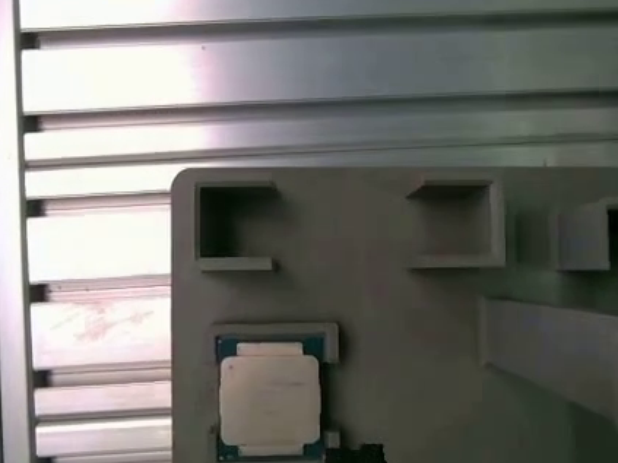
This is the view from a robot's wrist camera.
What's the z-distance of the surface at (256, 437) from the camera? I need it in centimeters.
The z-distance from the camera to the surface at (256, 437) is 24.8 centimeters.

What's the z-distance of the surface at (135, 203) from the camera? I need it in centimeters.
The z-distance from the camera to the surface at (135, 203) is 27.4 centimeters.

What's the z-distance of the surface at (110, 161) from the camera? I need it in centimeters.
The z-distance from the camera to the surface at (110, 161) is 27.4 centimeters.

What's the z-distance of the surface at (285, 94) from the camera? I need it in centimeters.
The z-distance from the camera to the surface at (285, 94) is 27.7 centimeters.

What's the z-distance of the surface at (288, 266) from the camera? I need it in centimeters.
The z-distance from the camera to the surface at (288, 266) is 26.6 centimeters.

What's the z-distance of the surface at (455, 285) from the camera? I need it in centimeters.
The z-distance from the camera to the surface at (455, 285) is 26.7 centimeters.

